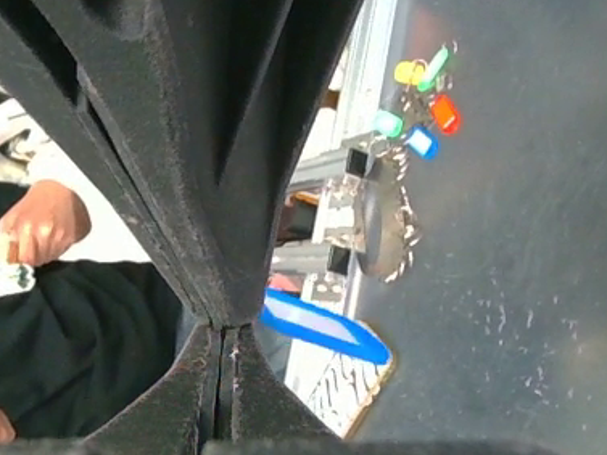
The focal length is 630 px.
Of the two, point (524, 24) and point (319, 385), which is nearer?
point (524, 24)

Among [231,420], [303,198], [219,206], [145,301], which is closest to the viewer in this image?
[231,420]

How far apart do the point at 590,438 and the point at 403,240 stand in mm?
269

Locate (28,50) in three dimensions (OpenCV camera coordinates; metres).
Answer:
(-0.038, -0.025, 0.086)

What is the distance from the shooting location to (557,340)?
483 mm

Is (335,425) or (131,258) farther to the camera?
(131,258)

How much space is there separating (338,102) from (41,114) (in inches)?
29.10

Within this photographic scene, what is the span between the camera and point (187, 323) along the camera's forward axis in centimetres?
106.6

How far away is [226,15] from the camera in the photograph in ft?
0.350

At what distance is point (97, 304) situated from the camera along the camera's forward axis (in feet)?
3.409

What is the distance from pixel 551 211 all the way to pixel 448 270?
0.112 meters

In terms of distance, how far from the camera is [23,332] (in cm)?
97.6

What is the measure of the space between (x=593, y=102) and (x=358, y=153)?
28.1cm

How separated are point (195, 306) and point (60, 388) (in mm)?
972

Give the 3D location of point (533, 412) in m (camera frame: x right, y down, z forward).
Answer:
(0.172, 0.139, 0.482)

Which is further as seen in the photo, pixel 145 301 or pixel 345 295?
pixel 145 301

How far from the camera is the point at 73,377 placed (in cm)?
99.9

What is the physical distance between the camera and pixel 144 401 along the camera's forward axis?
90 millimetres

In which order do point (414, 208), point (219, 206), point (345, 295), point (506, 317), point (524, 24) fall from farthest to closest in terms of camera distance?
point (345, 295)
point (414, 208)
point (524, 24)
point (506, 317)
point (219, 206)

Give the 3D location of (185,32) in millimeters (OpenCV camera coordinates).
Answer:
(-18, -30, 97)

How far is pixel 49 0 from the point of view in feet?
0.251

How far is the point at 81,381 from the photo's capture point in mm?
1010

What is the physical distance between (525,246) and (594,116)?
114 millimetres
